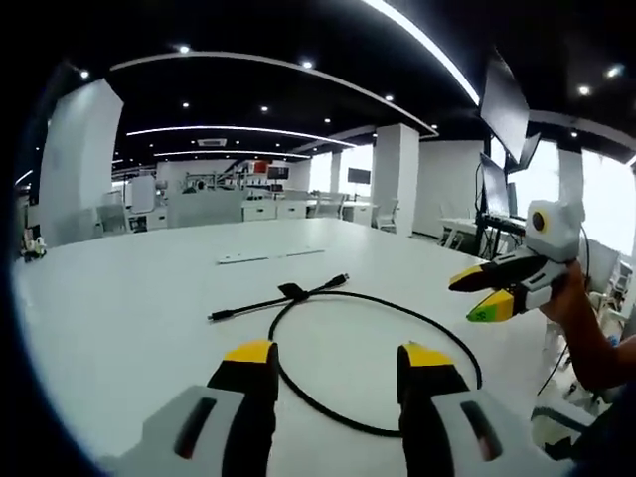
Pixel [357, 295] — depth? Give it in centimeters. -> Somewhere near 33.1 centimeters.
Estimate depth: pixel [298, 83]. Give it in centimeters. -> Close to 273.7 centimeters.
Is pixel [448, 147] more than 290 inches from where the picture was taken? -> no
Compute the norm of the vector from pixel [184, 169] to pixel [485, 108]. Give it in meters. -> Approximately 7.446 meters.
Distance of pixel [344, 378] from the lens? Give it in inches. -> It's 7.0 inches away.
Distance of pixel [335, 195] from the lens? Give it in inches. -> Around 113.9 inches.
